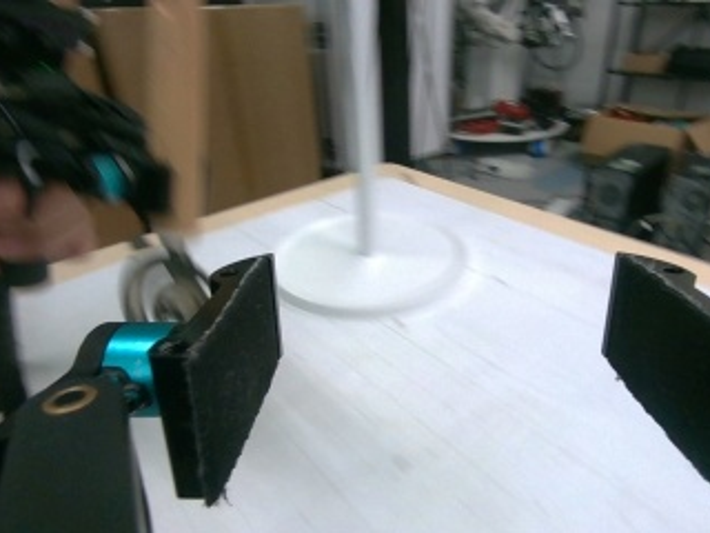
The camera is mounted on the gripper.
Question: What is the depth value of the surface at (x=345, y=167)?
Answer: 2.45 meters

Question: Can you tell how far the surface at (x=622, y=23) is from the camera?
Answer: 2.91 meters

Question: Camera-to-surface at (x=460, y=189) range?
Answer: 0.71 meters

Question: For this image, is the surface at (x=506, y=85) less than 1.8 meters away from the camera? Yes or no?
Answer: No

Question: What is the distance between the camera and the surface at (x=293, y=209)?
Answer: 0.66 meters

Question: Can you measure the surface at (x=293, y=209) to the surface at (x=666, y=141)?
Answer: 2.38 meters

